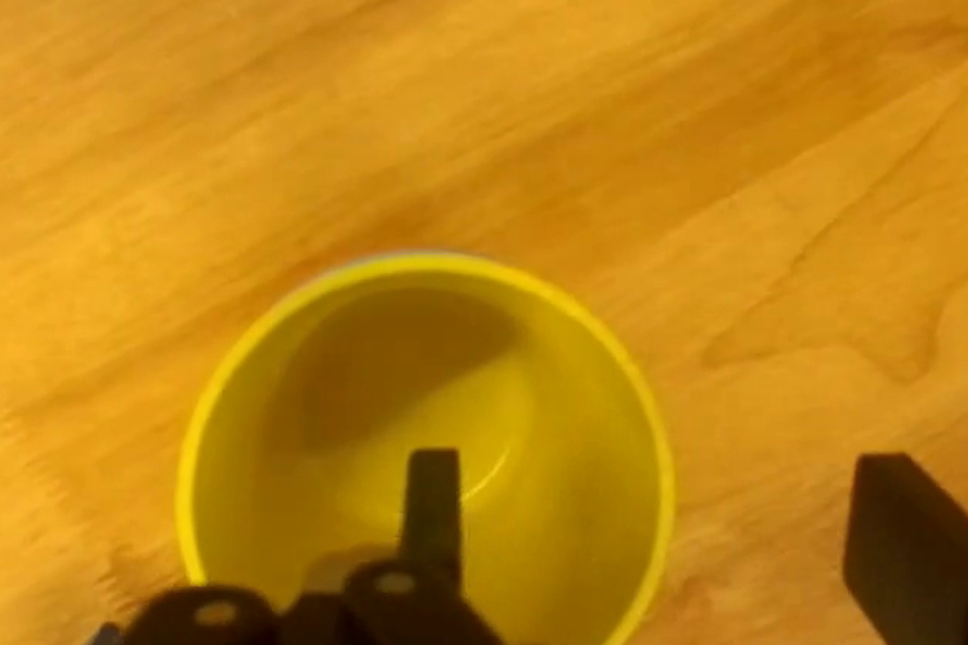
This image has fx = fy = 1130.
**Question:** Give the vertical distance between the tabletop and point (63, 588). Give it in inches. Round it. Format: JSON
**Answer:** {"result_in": 0}

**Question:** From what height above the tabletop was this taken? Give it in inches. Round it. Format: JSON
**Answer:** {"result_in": 12}

